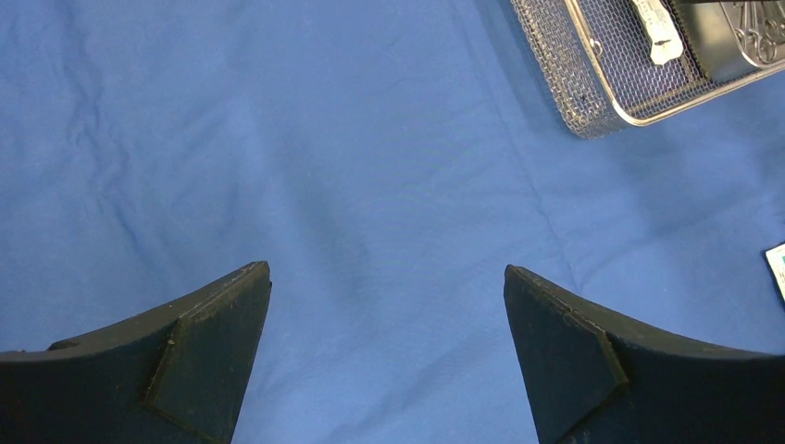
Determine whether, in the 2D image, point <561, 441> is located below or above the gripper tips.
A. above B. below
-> B
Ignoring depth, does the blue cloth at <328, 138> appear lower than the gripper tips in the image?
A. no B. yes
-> A
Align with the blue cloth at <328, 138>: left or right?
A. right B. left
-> B
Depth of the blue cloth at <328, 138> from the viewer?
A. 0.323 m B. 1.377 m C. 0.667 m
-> A
